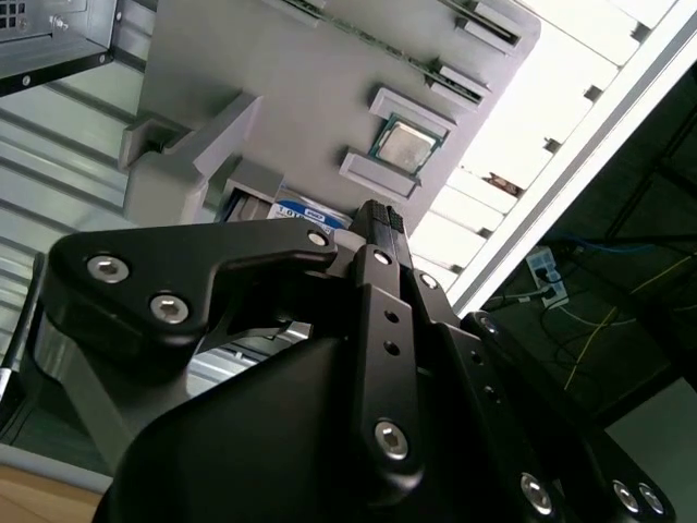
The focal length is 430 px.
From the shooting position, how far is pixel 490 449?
0.235ft

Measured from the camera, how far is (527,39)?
254mm

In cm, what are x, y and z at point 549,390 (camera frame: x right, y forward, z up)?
(5.0, 10.5, -3.2)

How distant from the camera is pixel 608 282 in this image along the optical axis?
51.12 inches

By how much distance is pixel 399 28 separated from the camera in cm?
26.0

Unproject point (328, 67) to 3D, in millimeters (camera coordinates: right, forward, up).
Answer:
(-12, 274, 123)

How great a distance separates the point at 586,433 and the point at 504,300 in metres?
1.37

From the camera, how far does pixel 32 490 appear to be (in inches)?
33.75

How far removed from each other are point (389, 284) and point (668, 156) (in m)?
1.29

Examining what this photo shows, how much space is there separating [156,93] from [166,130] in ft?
0.08

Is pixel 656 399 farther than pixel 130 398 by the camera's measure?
Yes

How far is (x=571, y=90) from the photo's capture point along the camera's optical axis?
282 millimetres

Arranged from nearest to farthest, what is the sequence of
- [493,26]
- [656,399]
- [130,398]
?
[130,398] < [493,26] < [656,399]

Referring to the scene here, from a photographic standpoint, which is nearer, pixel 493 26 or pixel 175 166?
pixel 175 166

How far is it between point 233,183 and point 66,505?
0.95 meters

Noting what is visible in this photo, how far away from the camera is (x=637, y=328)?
4.563 feet

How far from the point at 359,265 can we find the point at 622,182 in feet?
4.15

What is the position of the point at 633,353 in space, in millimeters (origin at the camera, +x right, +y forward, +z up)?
(976, 1454, -321)

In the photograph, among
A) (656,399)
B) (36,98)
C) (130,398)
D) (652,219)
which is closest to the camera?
(130,398)

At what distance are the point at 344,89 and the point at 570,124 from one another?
156mm

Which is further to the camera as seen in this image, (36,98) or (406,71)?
(36,98)

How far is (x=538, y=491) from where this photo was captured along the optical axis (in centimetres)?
6.7

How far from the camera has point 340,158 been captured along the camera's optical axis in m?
0.31
